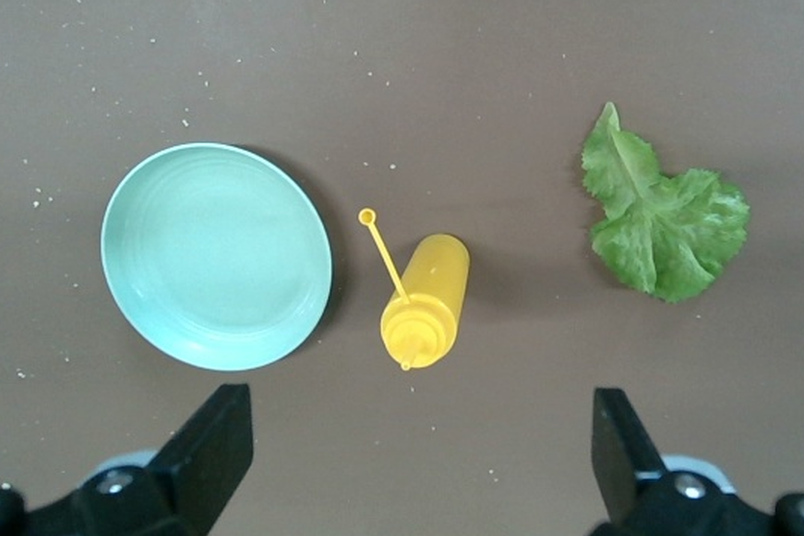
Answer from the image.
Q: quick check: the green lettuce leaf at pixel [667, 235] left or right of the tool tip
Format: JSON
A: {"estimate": "right"}
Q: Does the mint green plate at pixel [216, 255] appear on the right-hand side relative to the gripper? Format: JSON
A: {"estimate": false}
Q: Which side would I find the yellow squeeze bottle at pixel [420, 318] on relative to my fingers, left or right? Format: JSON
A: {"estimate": "left"}
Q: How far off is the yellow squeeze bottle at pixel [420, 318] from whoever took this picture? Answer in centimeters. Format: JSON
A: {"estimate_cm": 34.6}
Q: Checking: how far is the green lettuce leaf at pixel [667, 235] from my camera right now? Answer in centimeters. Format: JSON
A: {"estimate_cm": 46.8}
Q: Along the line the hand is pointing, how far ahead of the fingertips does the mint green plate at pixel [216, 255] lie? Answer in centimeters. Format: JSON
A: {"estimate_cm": 33.9}
